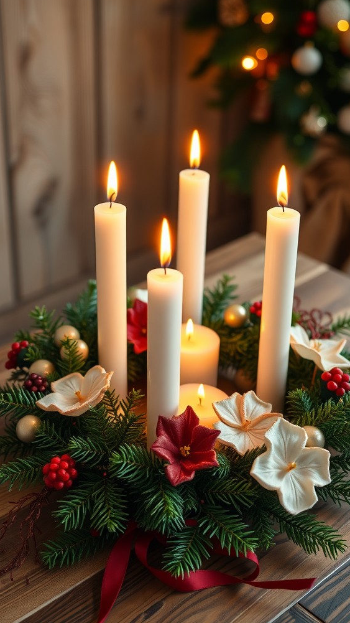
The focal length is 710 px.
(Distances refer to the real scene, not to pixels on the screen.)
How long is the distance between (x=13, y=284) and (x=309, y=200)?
2.92ft

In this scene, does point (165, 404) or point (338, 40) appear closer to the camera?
point (165, 404)

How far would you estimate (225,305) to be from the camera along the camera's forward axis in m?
1.07

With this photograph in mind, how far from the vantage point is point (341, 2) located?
5.57ft

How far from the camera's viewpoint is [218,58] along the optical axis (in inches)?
74.9

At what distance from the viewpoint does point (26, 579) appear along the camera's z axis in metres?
0.71

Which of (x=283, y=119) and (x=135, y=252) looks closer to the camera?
(x=283, y=119)

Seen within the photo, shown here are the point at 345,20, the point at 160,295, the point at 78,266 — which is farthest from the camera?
the point at 78,266

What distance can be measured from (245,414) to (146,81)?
1.54 meters

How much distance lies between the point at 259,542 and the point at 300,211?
4.94 feet

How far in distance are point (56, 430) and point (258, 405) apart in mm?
229

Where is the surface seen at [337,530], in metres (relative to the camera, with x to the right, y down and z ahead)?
(0.17, 0.23, 0.75)

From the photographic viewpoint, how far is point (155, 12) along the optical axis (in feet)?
6.61

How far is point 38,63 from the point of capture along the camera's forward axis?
182cm

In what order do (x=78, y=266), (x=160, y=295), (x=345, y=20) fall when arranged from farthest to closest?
(x=78, y=266)
(x=345, y=20)
(x=160, y=295)

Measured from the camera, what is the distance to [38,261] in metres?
2.06

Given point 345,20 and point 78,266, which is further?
point 78,266

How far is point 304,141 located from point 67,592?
1484 millimetres

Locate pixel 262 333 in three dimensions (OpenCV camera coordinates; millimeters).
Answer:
(102, 25, 836)

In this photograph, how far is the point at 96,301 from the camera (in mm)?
1014

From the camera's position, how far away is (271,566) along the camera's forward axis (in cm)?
74

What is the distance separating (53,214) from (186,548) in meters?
1.48

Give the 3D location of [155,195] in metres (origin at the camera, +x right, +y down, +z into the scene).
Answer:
(-0.06, -0.37, 2.29)
